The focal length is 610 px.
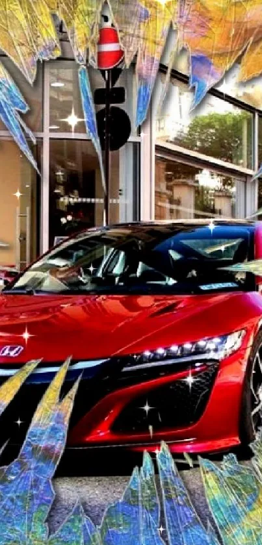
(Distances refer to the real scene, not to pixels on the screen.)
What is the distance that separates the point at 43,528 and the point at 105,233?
1704 mm

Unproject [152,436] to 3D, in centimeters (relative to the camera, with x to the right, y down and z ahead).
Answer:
(6, 47, 173)

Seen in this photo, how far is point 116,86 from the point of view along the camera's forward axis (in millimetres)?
3648

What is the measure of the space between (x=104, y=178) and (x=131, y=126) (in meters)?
2.06

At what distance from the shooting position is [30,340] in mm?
1743

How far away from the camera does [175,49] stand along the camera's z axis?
3.20 m

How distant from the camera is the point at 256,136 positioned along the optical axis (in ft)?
10.5

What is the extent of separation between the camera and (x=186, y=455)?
1.74m

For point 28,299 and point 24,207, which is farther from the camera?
point 24,207

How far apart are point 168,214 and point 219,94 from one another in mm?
1185

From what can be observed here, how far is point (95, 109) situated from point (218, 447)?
2838 millimetres

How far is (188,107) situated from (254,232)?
1.27m

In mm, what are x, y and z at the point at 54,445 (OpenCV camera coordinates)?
(-195, 442, 1547)

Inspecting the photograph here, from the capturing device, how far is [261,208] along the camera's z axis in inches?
105

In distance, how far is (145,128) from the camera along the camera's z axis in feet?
14.3

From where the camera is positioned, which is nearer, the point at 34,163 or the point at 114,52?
the point at 114,52

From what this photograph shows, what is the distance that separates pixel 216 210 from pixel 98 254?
83 centimetres

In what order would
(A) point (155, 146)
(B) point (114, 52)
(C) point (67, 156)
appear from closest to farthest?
(B) point (114, 52) → (A) point (155, 146) → (C) point (67, 156)

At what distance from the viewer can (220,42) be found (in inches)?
120

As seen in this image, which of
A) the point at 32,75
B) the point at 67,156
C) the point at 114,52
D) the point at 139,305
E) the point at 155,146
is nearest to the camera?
the point at 139,305

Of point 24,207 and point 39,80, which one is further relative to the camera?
point 24,207

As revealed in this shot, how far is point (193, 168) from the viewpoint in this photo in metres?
3.97

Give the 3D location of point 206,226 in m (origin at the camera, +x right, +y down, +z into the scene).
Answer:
(0.32, -0.19, 2.55)
